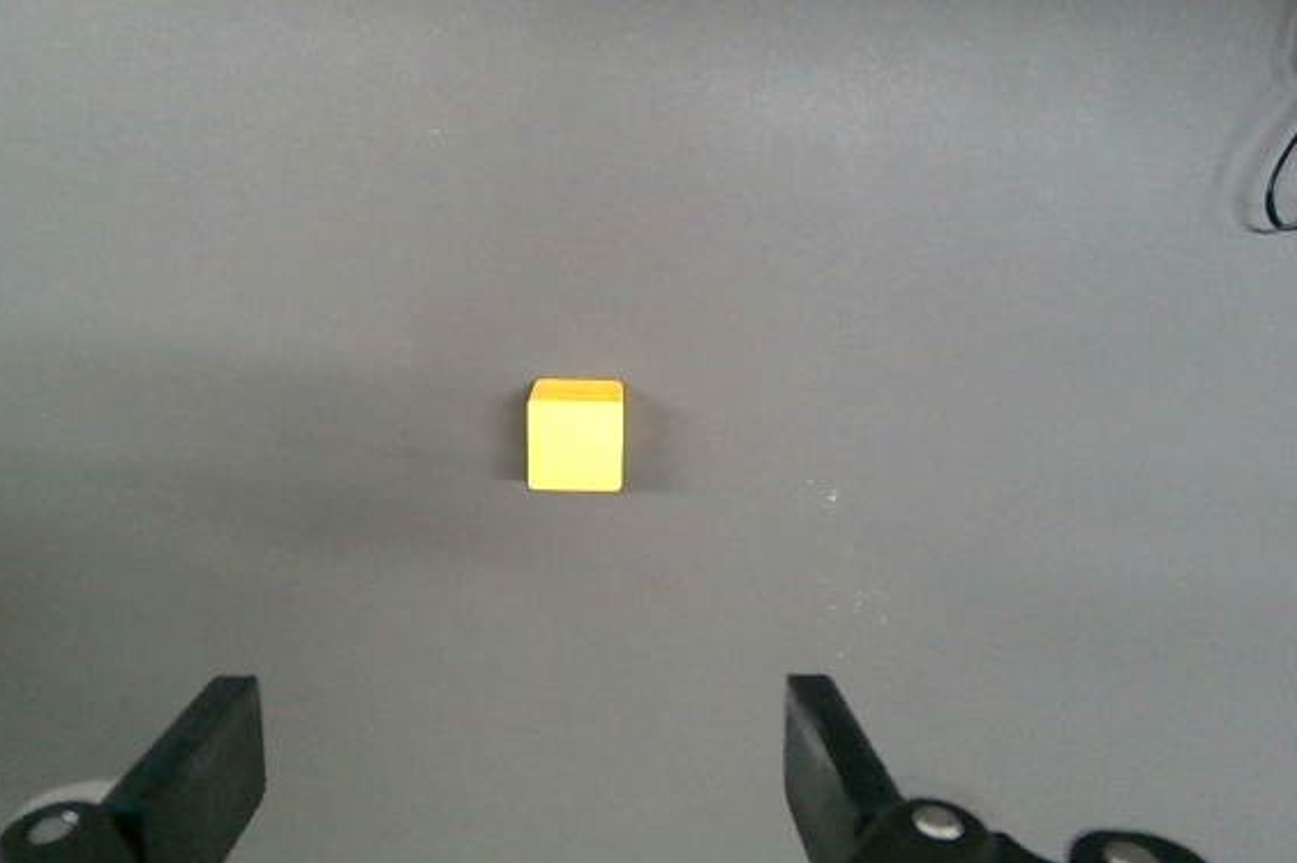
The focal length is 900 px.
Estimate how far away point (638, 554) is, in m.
0.546
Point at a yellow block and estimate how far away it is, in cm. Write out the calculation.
Location: (575, 416)
Opposite edges: (575, 381), (575, 490)
Span in pixels = 490 - 381 = 109 px
True span: about 6.0 cm
Depth = focal length * true span / span in pixels = 900 * 6.0 / 109 = 49.5 cm
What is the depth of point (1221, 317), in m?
0.498
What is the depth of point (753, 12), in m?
0.467
